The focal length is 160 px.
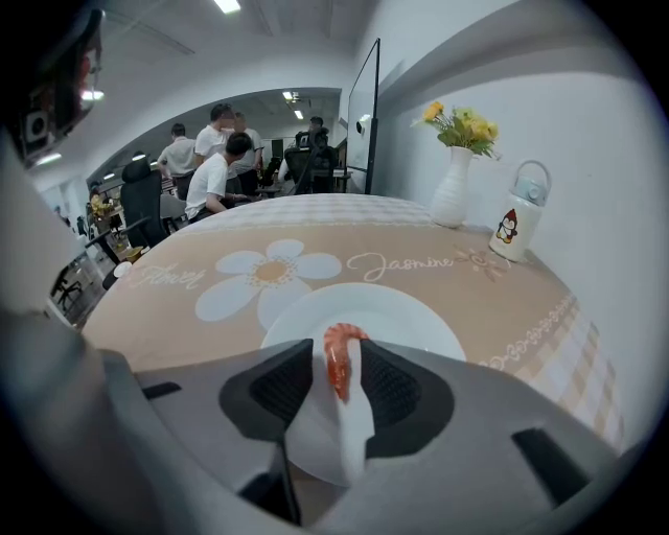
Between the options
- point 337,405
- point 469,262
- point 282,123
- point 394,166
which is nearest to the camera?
point 337,405

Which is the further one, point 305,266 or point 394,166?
point 394,166

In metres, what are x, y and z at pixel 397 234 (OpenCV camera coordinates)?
(0.128, -0.058, 0.305)

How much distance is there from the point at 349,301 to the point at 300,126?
580.8cm

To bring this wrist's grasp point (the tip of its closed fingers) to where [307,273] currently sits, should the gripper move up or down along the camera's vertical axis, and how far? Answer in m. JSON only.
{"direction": "up", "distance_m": 0.041}

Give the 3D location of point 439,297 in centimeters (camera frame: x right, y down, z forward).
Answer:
(12.3, 4.0, 16.3)

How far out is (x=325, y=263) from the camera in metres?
0.214

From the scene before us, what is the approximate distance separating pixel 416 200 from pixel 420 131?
1.515ft

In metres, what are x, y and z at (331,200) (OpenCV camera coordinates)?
(-0.010, -0.228, 0.545)

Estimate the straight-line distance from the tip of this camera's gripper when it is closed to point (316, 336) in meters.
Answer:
0.021

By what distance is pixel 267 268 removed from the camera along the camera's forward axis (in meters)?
0.202

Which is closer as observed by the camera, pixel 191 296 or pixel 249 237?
pixel 191 296

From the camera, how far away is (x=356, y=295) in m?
0.154

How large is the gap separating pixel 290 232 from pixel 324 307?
20.0cm

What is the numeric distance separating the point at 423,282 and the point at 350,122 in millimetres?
1984

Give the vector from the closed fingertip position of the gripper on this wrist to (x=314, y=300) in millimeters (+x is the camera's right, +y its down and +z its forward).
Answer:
(-12, -18, 39)

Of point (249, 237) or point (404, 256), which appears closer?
point (404, 256)

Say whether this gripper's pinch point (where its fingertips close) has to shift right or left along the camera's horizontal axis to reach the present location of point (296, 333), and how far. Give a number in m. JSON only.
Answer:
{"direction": "left", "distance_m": 0.024}

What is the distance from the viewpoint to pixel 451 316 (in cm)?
14.0

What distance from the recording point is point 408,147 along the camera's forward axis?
0.938 metres

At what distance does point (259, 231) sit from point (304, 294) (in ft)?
0.674

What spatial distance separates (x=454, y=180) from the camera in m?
0.307

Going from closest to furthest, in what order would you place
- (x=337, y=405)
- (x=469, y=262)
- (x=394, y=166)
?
(x=337, y=405) → (x=469, y=262) → (x=394, y=166)

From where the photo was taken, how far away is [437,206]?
35.5 centimetres

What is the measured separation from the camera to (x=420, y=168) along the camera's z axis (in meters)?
0.844

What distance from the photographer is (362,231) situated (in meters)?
0.309

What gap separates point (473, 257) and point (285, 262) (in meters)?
0.330
